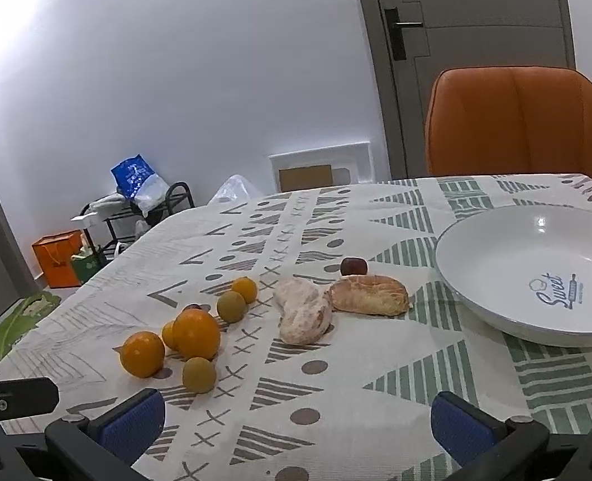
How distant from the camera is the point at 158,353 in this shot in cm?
31.3

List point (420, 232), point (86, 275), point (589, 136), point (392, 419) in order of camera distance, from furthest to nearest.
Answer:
1. point (86, 275)
2. point (589, 136)
3. point (420, 232)
4. point (392, 419)

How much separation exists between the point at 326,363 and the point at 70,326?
1.027 feet

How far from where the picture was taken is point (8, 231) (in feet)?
7.601

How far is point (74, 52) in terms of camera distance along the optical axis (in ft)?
6.245

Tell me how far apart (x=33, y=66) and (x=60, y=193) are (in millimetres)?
837

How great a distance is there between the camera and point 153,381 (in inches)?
12.05

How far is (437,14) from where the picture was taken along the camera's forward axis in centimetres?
148.4

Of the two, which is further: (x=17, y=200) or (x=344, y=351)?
(x=17, y=200)

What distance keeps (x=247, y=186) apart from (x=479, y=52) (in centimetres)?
118.5

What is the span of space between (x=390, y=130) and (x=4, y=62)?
7.716 ft

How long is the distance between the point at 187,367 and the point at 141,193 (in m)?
1.829

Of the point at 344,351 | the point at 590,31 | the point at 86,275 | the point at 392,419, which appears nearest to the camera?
the point at 392,419

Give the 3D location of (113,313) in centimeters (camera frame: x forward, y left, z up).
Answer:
(42.7, 20.3, -7.6)

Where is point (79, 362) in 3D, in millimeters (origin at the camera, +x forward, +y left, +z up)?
(347, 207, -110)

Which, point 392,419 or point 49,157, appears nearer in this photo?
point 392,419

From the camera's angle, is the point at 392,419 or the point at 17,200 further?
the point at 17,200

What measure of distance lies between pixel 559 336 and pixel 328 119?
5.585ft

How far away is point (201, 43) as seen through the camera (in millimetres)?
1773

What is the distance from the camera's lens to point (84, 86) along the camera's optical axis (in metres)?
1.982

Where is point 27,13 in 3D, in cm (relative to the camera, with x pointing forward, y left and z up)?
(182.5, 156.8, 141.2)

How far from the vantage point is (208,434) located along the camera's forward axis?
0.245 meters

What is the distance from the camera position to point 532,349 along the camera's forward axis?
0.251 m
